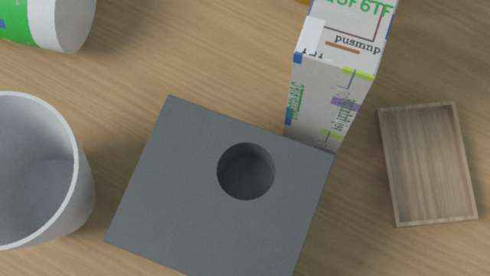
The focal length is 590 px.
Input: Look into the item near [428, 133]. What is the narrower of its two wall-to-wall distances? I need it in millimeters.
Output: roughly 40 millimeters
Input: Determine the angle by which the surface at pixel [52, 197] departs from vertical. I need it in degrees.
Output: roughly 90 deg
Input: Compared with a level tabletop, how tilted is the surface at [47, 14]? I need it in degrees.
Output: roughly 42 deg
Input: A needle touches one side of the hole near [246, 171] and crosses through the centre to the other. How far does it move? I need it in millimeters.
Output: roughly 27 millimeters
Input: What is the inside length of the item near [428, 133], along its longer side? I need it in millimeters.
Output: roughly 63 millimeters
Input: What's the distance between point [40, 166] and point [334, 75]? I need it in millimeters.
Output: roughly 194 millimeters
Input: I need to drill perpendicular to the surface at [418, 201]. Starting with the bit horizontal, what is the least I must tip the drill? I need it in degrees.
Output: roughly 90 deg
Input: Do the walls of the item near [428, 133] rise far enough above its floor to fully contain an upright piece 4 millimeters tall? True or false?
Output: true
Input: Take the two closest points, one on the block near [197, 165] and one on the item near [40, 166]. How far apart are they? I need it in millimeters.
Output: roughly 19 millimeters
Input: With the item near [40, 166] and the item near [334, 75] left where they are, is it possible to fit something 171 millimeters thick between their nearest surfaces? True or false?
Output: false
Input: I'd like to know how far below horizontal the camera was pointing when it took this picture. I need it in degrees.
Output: roughly 75 deg
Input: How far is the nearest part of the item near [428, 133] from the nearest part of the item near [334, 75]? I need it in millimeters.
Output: roughly 15 millimeters
